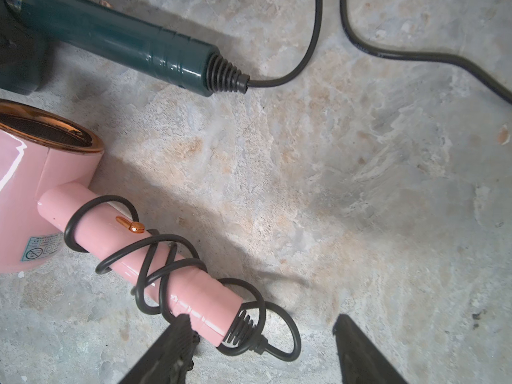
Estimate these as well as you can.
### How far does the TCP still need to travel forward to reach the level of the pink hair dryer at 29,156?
8.4 cm

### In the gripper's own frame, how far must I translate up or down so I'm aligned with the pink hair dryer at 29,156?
up by 4.3 cm

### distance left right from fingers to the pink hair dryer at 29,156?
left by 15.9 cm

